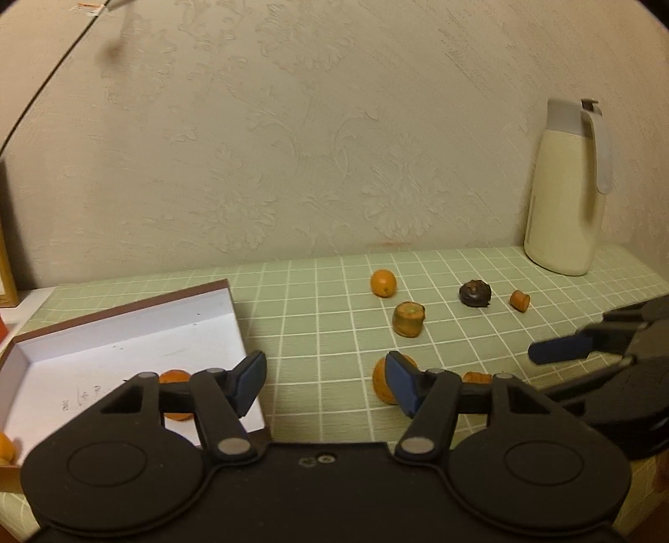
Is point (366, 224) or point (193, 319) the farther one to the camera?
point (366, 224)

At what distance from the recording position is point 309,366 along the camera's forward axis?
0.913 feet

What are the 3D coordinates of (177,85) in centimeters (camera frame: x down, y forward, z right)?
(-29.2, 35.0, -22.2)

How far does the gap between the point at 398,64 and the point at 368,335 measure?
0.374 metres

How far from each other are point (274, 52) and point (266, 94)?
65mm

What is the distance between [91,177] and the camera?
1.303ft

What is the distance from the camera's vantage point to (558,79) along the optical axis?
13.69 inches

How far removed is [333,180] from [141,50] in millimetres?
383

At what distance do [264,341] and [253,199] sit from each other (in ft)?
0.773

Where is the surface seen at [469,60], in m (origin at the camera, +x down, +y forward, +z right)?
(-0.342, 0.350, 0.215)

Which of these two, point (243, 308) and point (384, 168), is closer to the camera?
point (243, 308)

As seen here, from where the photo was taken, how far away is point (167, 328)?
33.0 centimetres

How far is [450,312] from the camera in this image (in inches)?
13.22

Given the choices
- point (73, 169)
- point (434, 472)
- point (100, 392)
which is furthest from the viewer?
point (73, 169)

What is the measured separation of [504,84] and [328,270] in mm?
420

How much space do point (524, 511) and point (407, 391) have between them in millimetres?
70

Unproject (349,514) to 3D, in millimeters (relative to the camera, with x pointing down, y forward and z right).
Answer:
(40, 43, 4)

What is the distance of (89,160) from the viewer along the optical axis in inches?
15.04

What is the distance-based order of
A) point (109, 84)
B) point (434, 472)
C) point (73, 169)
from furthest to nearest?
1. point (73, 169)
2. point (109, 84)
3. point (434, 472)

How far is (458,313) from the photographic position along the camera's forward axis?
33.1 cm

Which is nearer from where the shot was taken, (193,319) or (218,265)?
(193,319)

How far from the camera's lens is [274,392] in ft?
0.829

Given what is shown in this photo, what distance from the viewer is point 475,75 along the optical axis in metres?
0.362
